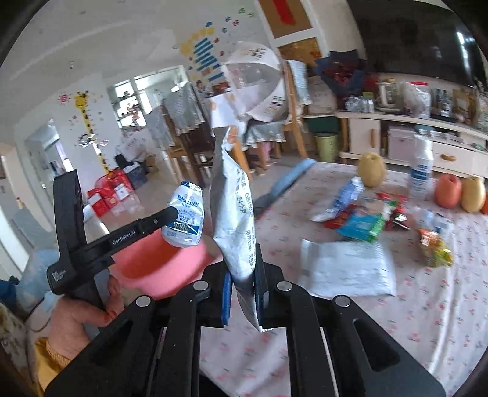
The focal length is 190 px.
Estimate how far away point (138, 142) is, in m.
2.73
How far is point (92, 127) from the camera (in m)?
2.16
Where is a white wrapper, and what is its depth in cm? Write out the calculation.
Location: (231, 200)
Edge pixels: (213, 232), (254, 228)
Size in pixels = √((254 - 213)² + (232 - 228)²) = 41 px
Actual size ≈ 1.9 cm
Depth = focal length × actual size / size in pixels = 190 × 1.9 / 41 = 8.8 cm
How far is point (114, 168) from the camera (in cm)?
262.8
